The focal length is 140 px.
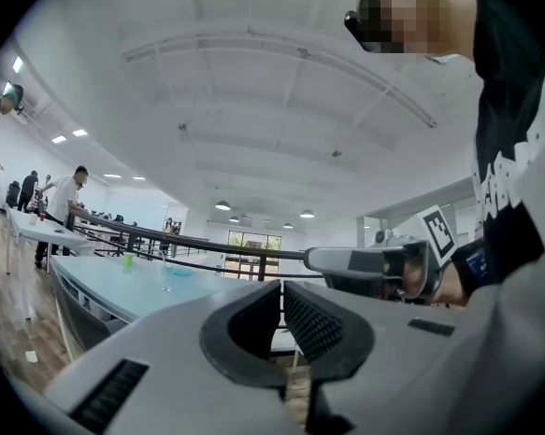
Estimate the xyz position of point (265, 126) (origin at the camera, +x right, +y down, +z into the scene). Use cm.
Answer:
(-21.3, -226.6, 315.4)

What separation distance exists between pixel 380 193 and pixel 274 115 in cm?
360.5

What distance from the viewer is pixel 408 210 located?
382.7 centimetres

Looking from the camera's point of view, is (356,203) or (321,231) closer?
(356,203)

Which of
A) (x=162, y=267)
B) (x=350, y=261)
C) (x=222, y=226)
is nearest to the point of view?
(x=350, y=261)

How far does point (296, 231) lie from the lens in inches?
271.24

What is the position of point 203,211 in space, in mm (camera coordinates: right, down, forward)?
(-3402, -283, 6651)

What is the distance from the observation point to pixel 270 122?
3.016 m

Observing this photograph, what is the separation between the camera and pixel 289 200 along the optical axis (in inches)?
268.46

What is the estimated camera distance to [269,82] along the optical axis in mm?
1965

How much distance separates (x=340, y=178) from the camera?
190.43 inches

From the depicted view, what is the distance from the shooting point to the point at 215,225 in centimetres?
674.2

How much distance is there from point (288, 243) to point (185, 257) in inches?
191.64

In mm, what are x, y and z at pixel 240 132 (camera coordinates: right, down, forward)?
(-876, -2275, 3404)

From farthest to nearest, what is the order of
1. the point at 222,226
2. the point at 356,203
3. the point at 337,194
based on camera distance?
the point at 222,226, the point at 337,194, the point at 356,203

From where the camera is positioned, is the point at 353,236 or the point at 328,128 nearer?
the point at 328,128

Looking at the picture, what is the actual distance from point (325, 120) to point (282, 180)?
110.61 inches

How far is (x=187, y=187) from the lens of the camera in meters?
4.915

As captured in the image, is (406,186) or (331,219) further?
(331,219)

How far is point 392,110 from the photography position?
1.850 metres

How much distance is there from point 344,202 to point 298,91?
4.122 m

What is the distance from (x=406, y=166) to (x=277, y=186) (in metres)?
4.463

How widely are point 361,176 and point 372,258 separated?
5.142 metres
